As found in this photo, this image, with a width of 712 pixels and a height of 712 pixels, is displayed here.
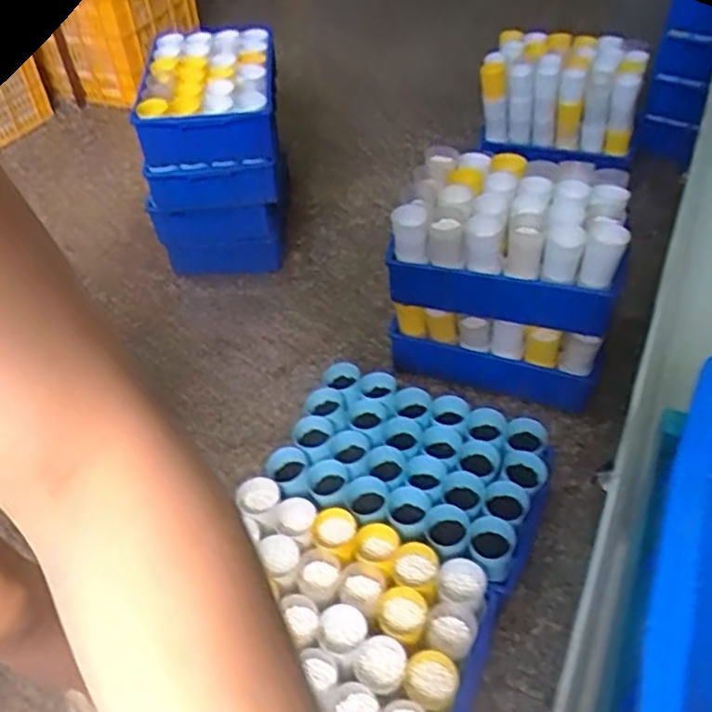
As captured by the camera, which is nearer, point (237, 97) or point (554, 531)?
point (554, 531)

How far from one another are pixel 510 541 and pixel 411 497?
15.1cm

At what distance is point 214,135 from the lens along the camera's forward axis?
127.0cm

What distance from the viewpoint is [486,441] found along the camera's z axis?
1.004 metres

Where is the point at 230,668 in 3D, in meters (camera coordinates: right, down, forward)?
(-0.039, 0.098, 0.211)

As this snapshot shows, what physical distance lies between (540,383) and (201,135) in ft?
2.580

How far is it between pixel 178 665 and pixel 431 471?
0.819 metres

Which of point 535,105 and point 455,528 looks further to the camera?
point 535,105

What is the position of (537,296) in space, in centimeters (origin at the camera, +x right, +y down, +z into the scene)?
(30.1, -9.9, 110.7)

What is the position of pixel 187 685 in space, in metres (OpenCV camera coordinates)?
(-0.051, 0.101, 0.204)

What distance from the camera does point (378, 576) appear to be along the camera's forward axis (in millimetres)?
879

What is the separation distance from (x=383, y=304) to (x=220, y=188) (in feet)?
1.317

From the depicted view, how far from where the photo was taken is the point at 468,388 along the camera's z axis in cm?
126.9

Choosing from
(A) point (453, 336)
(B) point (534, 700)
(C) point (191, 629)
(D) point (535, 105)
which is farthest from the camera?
(D) point (535, 105)

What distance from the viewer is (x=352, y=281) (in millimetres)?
1484

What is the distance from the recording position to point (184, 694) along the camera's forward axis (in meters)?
0.203

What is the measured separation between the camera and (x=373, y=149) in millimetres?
1898

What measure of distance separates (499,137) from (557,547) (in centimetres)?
95.8

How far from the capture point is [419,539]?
0.901 meters

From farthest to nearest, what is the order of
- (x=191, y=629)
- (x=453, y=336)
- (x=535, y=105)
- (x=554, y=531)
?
(x=535, y=105) → (x=453, y=336) → (x=554, y=531) → (x=191, y=629)

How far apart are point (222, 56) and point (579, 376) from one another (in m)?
0.936

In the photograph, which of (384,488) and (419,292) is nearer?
(384,488)

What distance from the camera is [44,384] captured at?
0.216 meters
